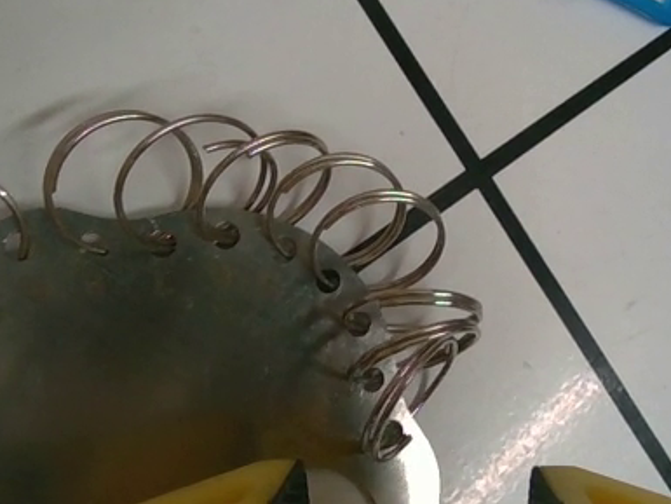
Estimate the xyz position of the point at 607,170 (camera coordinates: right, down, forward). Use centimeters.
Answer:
(5.6, -1.7, 13.8)

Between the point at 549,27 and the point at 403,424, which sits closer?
the point at 403,424

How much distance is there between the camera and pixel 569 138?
136 millimetres

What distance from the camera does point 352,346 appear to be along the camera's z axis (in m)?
0.12

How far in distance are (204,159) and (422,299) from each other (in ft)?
0.14

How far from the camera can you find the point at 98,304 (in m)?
0.11

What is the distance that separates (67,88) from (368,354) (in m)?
0.06

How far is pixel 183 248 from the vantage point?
4.38 inches

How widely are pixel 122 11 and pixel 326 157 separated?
0.133 feet

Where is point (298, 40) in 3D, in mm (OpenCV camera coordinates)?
(-6, -37, 123)

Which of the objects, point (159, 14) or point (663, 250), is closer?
point (159, 14)

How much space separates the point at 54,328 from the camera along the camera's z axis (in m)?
0.10

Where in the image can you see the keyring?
[82, 349]

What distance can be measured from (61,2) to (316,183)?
0.05 m

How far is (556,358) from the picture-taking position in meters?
0.13

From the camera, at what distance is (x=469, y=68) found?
13.2 cm

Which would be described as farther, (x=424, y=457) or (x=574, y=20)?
(x=574, y=20)

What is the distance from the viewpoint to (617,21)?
14.3cm
